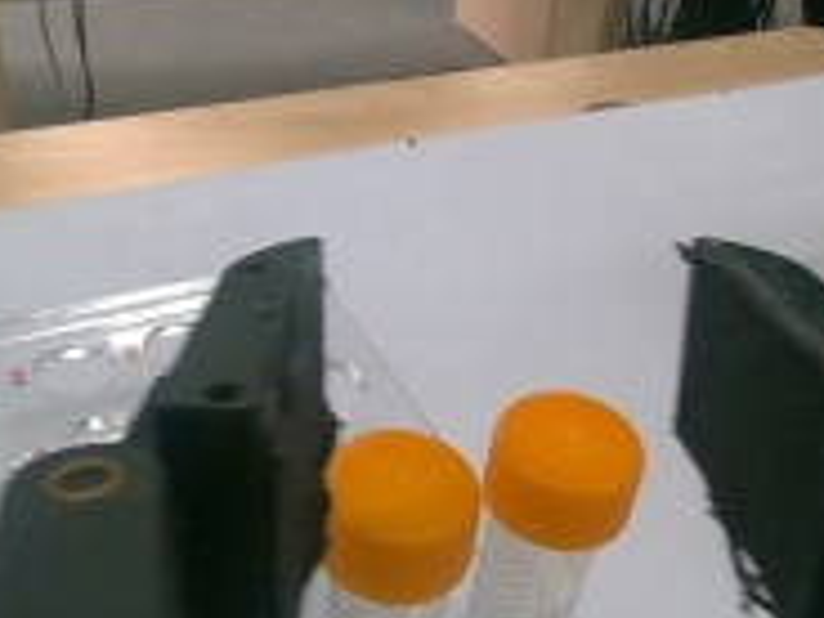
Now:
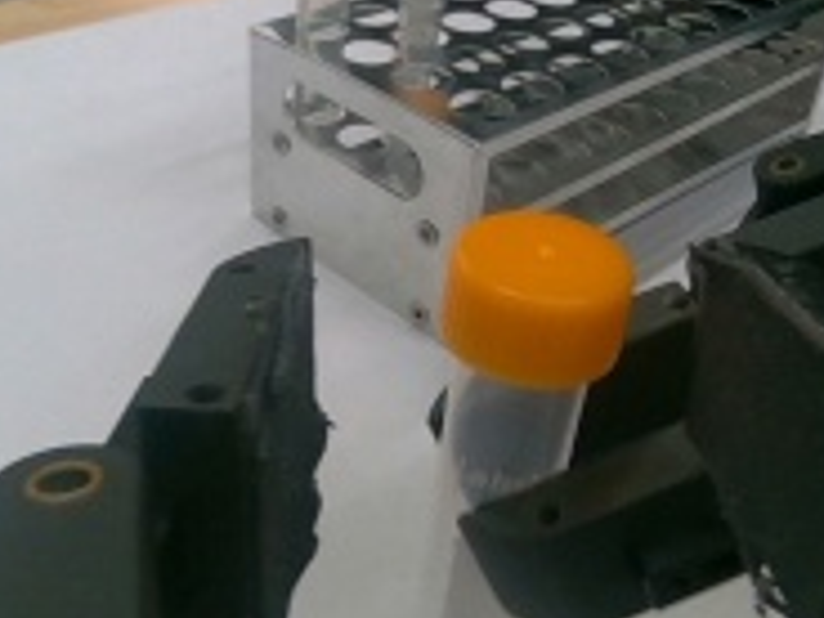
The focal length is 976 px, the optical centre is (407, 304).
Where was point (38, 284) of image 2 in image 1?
[619, 400]
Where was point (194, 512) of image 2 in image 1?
on the gripper
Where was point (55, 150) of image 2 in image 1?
[599, 249]
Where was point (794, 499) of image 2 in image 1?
on the gripper
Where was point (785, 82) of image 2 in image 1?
out of view
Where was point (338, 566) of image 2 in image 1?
out of view
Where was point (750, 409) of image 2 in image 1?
on the gripper
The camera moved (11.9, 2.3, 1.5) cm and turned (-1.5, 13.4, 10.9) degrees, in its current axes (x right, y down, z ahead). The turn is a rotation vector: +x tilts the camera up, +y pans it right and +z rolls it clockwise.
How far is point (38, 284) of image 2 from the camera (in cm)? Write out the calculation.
Match in image 1: (619, 400)
Lens distortion: small
With the camera's turn undone = (619, 400) rotated by (1.5, -13.4, -10.9) degrees = (400, 353)
Shift in x = 400 - 38 = 362 px
Pixels from centre = 400 - 407 = -7 px
Depth = (focal length * move right - pixels from centre * move ahead) / shift = (976 * 11.9 - (-7) * 1.5) / 362 = (11614.4 - (-10.5)) / 362 = 11624.9 / 362 = 32.1 cm
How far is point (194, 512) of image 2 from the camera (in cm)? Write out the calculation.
Match in image 1: it moves with the camera, so can't triangulate
Depth by eye ≈ 7.8 cm
